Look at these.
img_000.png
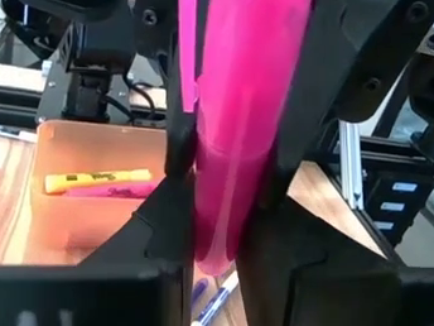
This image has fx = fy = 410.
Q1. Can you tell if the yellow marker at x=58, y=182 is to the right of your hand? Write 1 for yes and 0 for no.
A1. 0

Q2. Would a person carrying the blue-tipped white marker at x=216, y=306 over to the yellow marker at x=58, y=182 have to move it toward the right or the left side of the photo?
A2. left

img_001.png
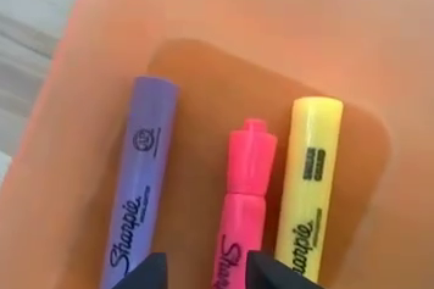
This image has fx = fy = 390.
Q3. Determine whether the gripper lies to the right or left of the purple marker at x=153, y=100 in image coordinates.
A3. right

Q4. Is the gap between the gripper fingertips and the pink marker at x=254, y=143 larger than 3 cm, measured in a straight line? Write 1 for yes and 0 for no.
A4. 1

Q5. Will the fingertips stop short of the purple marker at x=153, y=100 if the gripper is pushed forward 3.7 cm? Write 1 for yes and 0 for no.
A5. 1

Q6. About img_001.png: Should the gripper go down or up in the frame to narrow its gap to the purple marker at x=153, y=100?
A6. up

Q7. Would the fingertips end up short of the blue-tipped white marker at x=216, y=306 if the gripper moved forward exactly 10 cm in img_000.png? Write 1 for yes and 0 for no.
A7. 1

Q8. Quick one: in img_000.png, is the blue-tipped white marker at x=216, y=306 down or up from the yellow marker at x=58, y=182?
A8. down

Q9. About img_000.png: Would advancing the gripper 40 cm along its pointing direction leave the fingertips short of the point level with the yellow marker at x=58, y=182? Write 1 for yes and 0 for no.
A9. 0

